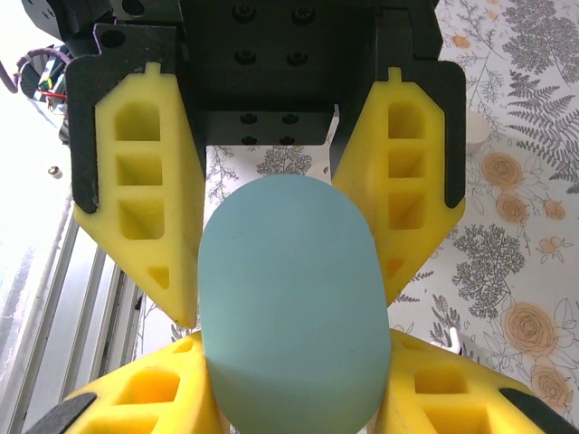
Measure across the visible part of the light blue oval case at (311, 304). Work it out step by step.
Actual size ≈ 3.9 cm
Edges: (200, 312), (385, 299)
Apparent size = √((385 − 200)² + (312 − 299)²) = 185 px
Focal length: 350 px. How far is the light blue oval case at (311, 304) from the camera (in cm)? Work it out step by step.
Depth = focal length × actual size ÷ apparent size = 350 × 3.9 ÷ 185 = 7.4 cm
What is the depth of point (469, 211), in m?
0.319
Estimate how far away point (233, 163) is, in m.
0.338
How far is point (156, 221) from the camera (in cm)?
9.0
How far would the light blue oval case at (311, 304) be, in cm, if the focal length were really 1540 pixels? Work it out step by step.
Depth = focal length × actual size ÷ apparent size = 1540 × 3.9 ÷ 185 = 32.5 cm
